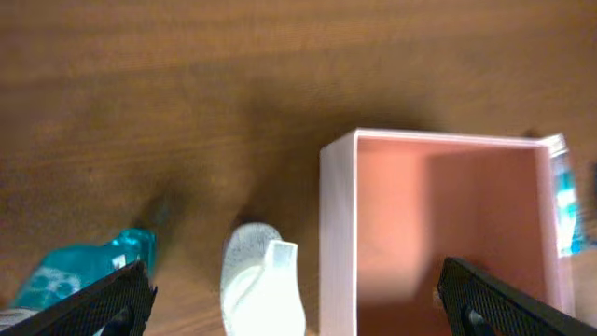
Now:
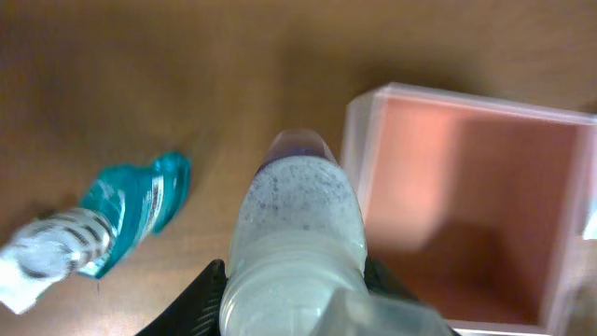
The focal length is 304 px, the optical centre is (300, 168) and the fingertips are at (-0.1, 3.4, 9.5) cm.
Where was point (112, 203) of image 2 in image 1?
[60, 294]
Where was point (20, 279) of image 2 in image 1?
out of view
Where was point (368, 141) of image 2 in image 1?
[345, 185]
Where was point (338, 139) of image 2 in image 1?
[312, 189]
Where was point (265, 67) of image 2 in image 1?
[229, 126]
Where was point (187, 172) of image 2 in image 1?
[151, 245]
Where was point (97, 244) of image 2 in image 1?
out of view
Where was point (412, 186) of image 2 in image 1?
[394, 226]
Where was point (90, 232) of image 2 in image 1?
out of view
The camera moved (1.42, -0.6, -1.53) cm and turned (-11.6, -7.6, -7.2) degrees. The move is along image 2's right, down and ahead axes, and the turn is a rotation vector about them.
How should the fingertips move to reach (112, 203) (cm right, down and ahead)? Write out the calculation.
Match in image 1: (60, 294)
Lens distortion: small
With the camera's turn undone = (60, 294) rotated by (11.6, 7.6, 7.2) degrees = (121, 195)
Shift in x = 121 - 112 = 9 px, too small to triangulate
Estimated depth: about 18.5 cm
Right of the camera: about -11.6 cm
Down from the camera: about 2.1 cm
Offset = (right, down, depth) - fingertips = (-11.6, 2.1, 18.5) - (-0.1, 3.4, 9.5) = (-11.5, -1.3, 9.0) cm
Would closing now pinch that exact spot? no
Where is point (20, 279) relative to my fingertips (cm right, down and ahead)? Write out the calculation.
Match in image 1: out of view, so can't triangulate
Estimated depth: about 14.5 cm
Right of the camera = (x - centre x) * depth / focal length = (20 - 300) * 14.5 / 304 = -13.4 cm
Down from the camera = (y - centre y) * depth / focal length = (279 - 168) * 14.5 / 304 = 5.3 cm
Offset = (right, down, depth) - fingertips = (-13.4, 5.3, 14.5) - (-0.1, 3.4, 9.5) = (-13.3, 1.9, 5.0) cm
Would closing now pinch that exact spot? no
